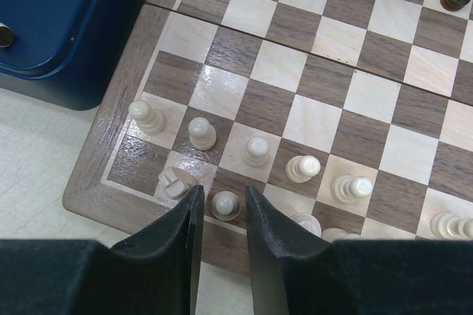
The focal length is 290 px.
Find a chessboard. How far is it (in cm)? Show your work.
Location: (385, 131)
Opposite edges: (99, 110), (440, 212)
Size in pixels = sqrt((440 - 99)**2 + (212 - 110)**2) = 356 px
Actual size ~ 21.5 cm
Distance from the camera = focal length * actual size / size in pixels = 290 * 21.5 / 356 = 17.5 cm
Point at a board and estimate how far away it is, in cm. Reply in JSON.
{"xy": [414, 42], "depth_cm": 18.3}
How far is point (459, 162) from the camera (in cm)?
17.1
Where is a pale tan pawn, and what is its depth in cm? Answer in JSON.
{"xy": [147, 116], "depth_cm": 15.4}
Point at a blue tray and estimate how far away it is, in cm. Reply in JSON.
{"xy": [54, 67], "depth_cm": 15.3}
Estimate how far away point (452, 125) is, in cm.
17.4
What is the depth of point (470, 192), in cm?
16.8
